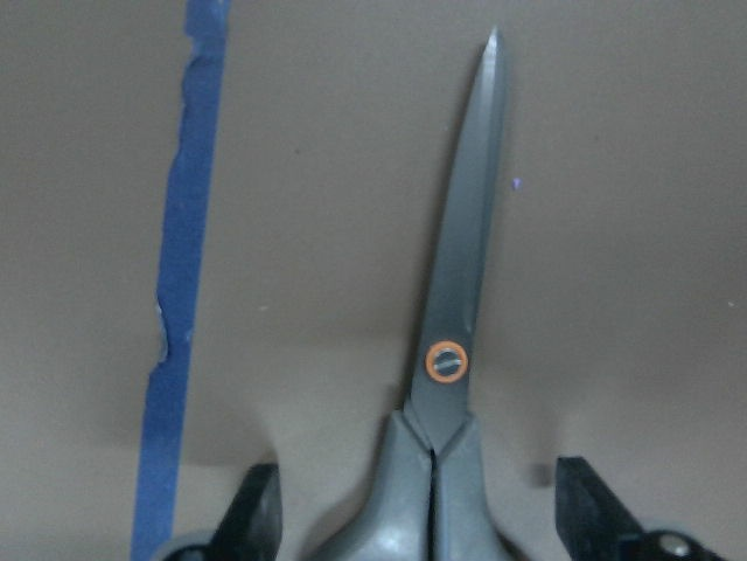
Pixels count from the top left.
How far is the silver blade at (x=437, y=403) from the tool's pointing line, up or down, in the wrist camera image? (Unit: centimeters) Number only. Count down as positive.
-2.9
Estimate the camera's range to the silver blade. (Unit: centimeters) Number only.
13.8
For alignment with the silver blade, what lateral step should the arm take? (Unit: centimeters) Number only. Positive means right.
0.4
